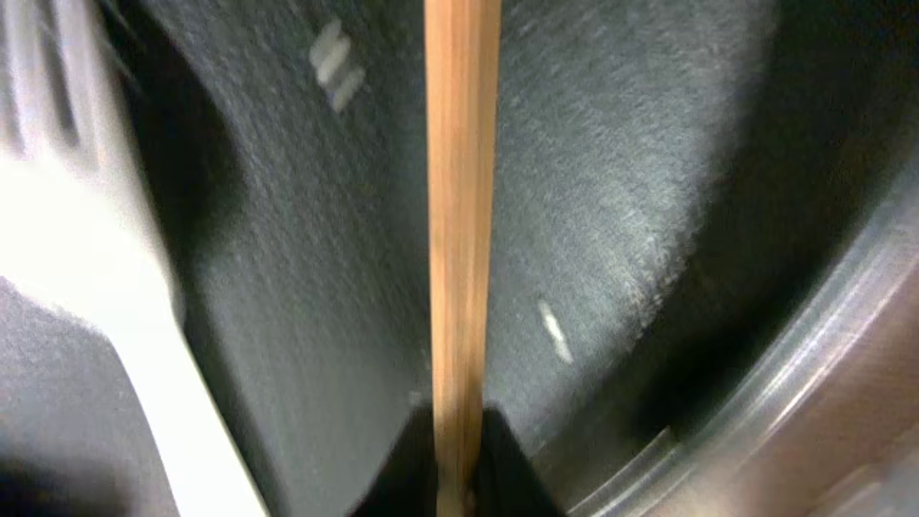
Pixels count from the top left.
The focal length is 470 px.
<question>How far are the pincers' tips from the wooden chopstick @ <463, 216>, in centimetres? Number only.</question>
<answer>4.8</answer>
